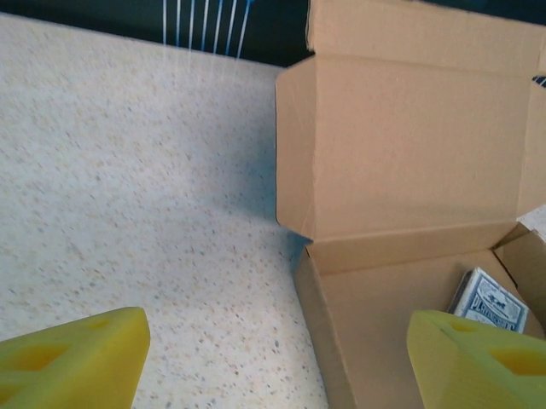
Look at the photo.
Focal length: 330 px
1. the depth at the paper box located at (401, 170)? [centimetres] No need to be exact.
31
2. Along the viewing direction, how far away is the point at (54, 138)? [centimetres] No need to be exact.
34
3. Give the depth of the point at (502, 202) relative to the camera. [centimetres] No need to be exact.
37
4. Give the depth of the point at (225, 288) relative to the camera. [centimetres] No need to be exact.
30
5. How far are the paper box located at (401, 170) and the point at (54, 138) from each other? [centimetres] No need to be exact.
35
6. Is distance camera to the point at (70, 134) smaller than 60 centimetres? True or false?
true
